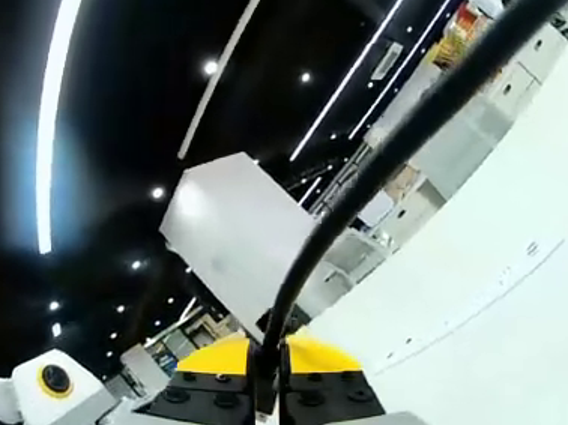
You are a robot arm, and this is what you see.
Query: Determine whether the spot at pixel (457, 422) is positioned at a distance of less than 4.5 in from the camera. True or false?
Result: false
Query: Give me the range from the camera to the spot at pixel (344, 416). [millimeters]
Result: 64 mm.
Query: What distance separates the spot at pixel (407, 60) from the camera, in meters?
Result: Its depth is about 5.105 m.
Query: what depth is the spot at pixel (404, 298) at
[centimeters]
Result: Estimated at 55.3 cm.
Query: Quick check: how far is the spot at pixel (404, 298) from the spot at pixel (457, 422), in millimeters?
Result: Somewhere around 386 mm.
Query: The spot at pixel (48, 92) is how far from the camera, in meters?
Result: About 1.325 m from the camera.
